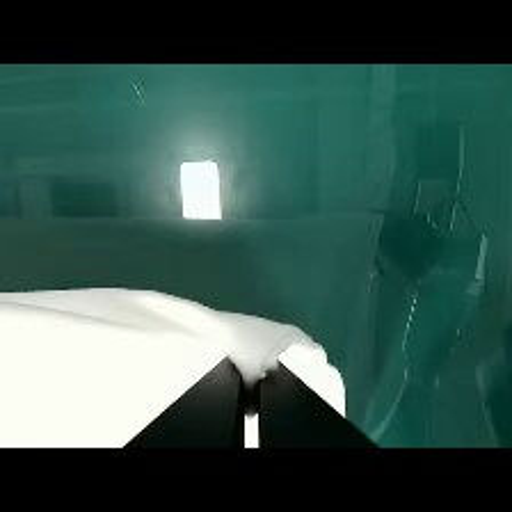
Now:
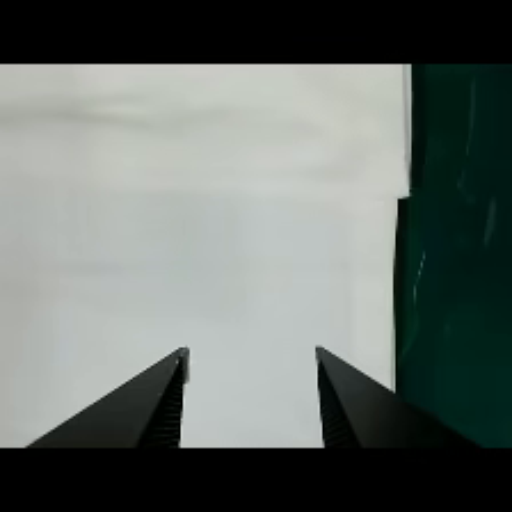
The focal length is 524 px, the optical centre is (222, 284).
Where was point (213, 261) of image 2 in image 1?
out of view
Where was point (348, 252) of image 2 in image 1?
out of view
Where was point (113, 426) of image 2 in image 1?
on the gripper
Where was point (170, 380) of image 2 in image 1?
on the gripper
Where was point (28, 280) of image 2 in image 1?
out of view
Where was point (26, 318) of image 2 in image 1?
out of view
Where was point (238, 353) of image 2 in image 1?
out of view
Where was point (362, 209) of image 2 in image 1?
out of view
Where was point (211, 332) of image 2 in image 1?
out of view
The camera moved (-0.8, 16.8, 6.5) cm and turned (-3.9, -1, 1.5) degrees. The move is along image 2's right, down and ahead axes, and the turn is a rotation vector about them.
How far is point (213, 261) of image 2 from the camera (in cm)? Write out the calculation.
Match in image 1: out of view, so can't triangulate
Depth by eye ≈ 31.0 cm
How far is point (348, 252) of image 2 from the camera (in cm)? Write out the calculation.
Match in image 1: out of view, so can't triangulate
Depth by eye ≈ 28.3 cm
